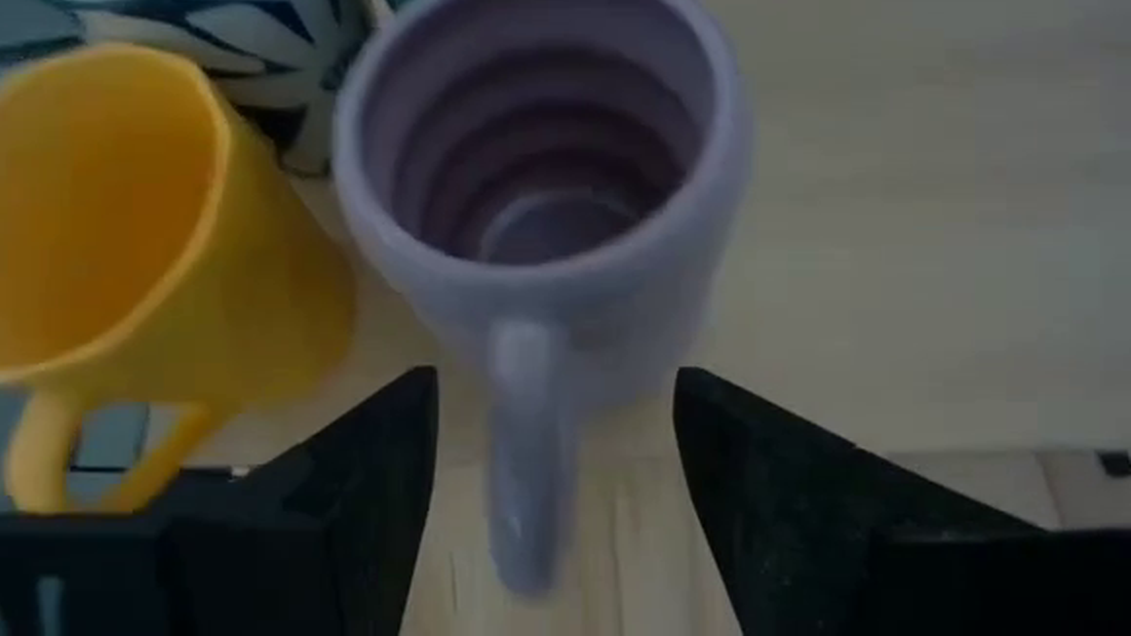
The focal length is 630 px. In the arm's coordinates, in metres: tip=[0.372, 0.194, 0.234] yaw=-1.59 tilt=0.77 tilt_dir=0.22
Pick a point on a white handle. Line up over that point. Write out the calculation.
White handle: at (531, 480)
Spot straight below the gripper: (570, 401)
Error right in the picture ≈ -0.007 m
Error up in the picture ≈ -0.013 m
Picture right, in the arm's axes = (cos(yaw), sin(yaw)) = (cos(-1.59), sin(-1.59)) = (-0.019, -1.000)
Picture up, in the arm's axes = (-sin(yaw), cos(yaw)) = (1.000, -0.019)
Move = error right * picture right + error up * picture up = -0.007 * (-0.019, -1.000) + (-0.013) * (1.000, -0.019) = (-0.013, 0.007) m
New position = tip + move = (0.372, 0.194) + (-0.013, 0.007) = (0.359, 0.201) m
Distance to move = sqrt((-0.013)^2 + 0.007^2) = 0.015 m
Lined up before the move (within 0.02 m)? 0.015 < 0.02, so yes
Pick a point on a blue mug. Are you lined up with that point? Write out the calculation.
Blue mug: at (240, 0)
Spot straight below the gripper: (570, 401)
Error right in the picture ≈ -0.078 m
Error up in the picture ≈ 0.103 m
Picture right, in the arm's axes = (cos(yaw), sin(yaw)) = (cos(-1.59), sin(-1.59)) = (-0.019, -1.000)
Picture up, in the arm's axes = (-sin(yaw), cos(yaw)) = (1.000, -0.019)
Move = error right * picture right + error up * picture up = -0.078 * (-0.019, -1.000) + 0.103 * (1.000, -0.019) = (0.104, 0.076) m
New position = tip + move = (0.372, 0.194) + (0.104, 0.076) = (0.476, 0.270) m
Distance to move = sqrt(0.104^2 + 0.076^2) = 0.129 m
Lined up (within 0.02 m)? 0.129 >= 0.02, so no
